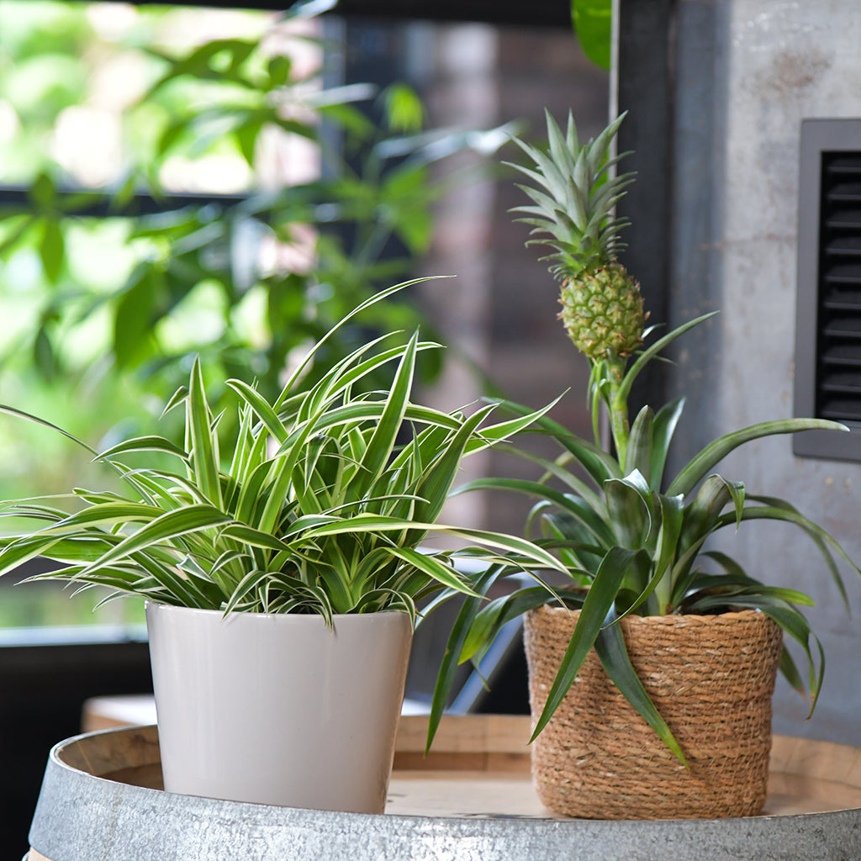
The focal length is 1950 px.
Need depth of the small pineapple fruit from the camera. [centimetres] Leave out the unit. 110.3
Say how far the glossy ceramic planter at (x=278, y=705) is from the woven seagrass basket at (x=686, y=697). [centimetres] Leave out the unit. 23.3
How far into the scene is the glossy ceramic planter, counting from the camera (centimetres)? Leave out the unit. 102.1
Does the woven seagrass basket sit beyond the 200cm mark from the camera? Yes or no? No.
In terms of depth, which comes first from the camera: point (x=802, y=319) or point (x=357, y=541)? point (x=357, y=541)
